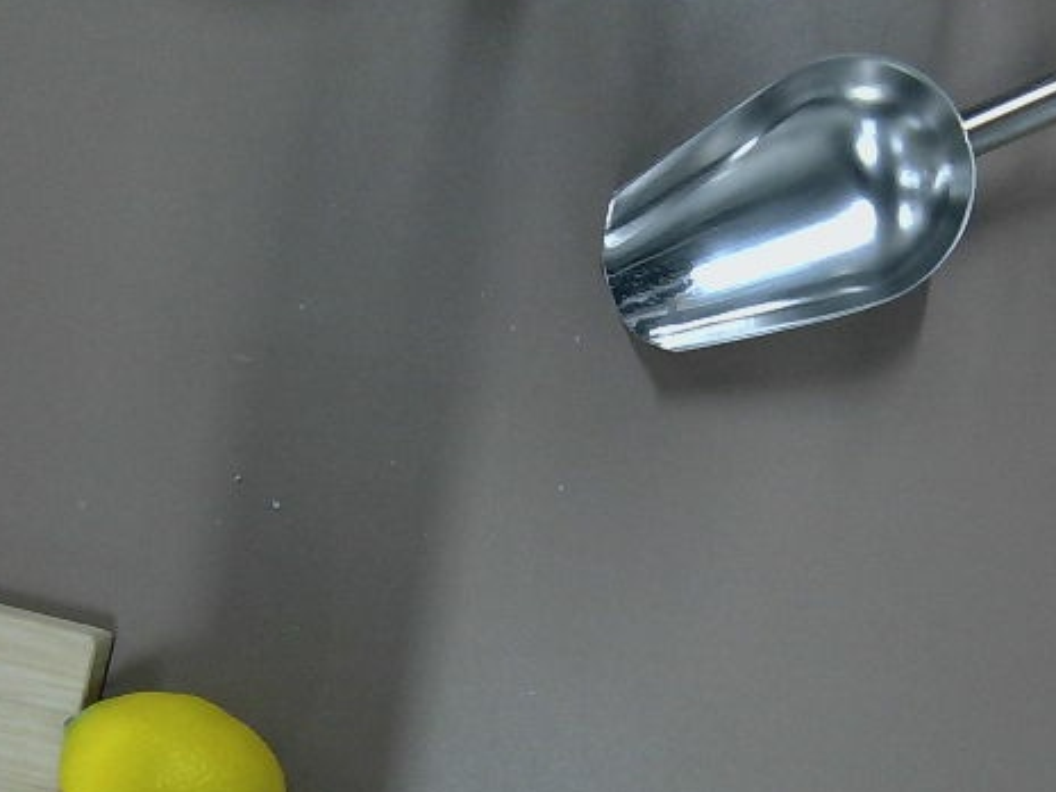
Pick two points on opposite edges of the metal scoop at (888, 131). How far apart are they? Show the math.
True size ≈ 8.4 cm
Edges: (851, 57), (948, 250)
Size in pixels = √((948 - 851)² + (250 - 57)²) = 216 px
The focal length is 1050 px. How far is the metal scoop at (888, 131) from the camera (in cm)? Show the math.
Depth = focal length × true size / size in pixels = 1050 × 8.4 / 216 = 40.8 cm
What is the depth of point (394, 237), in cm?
44.1
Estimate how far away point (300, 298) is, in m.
0.440
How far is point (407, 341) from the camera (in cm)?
44.1
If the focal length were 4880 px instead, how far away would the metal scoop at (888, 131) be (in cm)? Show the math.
Depth = focal length × true size / size in pixels = 4880 × 8.4 / 216 = 189.8 cm
